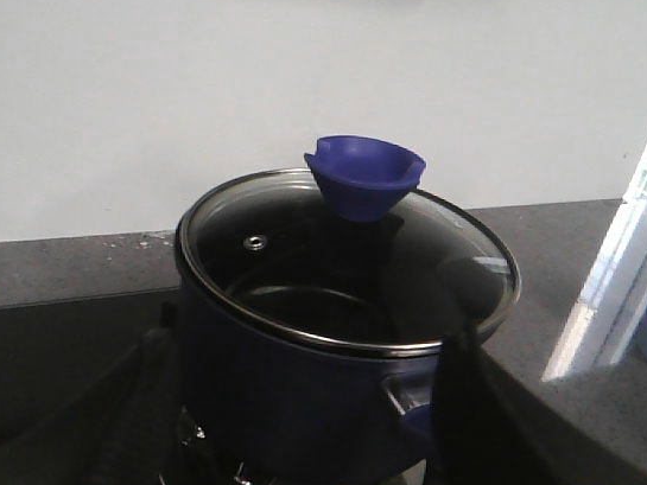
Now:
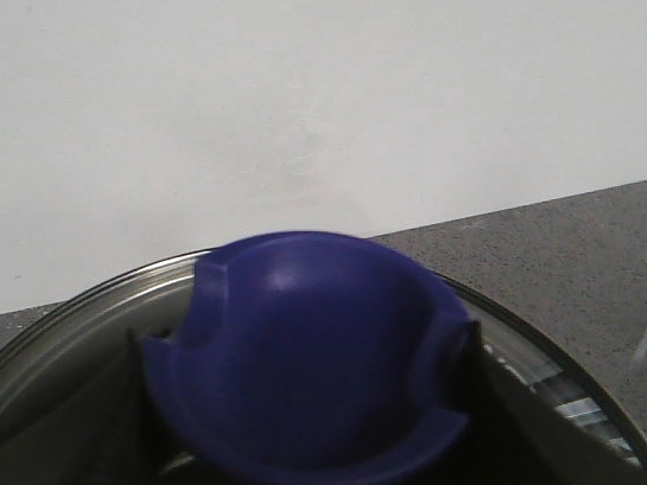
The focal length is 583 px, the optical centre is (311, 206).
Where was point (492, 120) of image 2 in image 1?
[441, 140]
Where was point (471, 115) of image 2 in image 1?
[427, 135]
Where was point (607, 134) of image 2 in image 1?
[525, 161]
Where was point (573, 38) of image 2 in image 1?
[501, 89]
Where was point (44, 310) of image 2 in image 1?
[120, 236]
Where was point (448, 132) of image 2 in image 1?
[410, 144]
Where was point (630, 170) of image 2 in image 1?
[544, 192]
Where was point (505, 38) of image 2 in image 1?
[453, 83]
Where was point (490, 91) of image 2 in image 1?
[441, 119]
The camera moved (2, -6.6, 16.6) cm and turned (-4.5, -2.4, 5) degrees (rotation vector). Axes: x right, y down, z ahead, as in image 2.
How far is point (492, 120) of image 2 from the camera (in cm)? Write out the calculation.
Same point in image 1: (441, 140)
Lens distortion: small
Corrected for the turn = (441, 140) rotated by (4.5, 2.4, -5) degrees = (460, 80)
Parallax in y = 80 − 120 = -40 px
Pixels from centre = 80 − 206 = -126 px
Depth = (focal length × move down − pixels from centre × move ahead) ÷ parallax = (583 × (-6.6) − (-126) × 16.6) ÷ (-40) = (-3847.8 − (-2091.6)) ÷ (-40) = -1756.2 ÷ (-40) = 43.9 cm
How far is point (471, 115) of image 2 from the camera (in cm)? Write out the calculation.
Same point in image 1: (427, 135)
Lens distortion: small
Corrected for the turn = (427, 135) rotated by (4.5, 2.4, -5) degrees = (446, 76)
Parallax in y = 76 − 115 = -39 px
Pixels from centre = 76 − 206 = -130 px
Depth = (focal length × move down − pixels from centre × move ahead) ÷ parallax = (583 × (-6.6) − (-130) × 16.6) ÷ (-39) = (-3847.8 − (-2158)) ÷ (-39) = -1689.8 ÷ (-39) = 43.3 cm
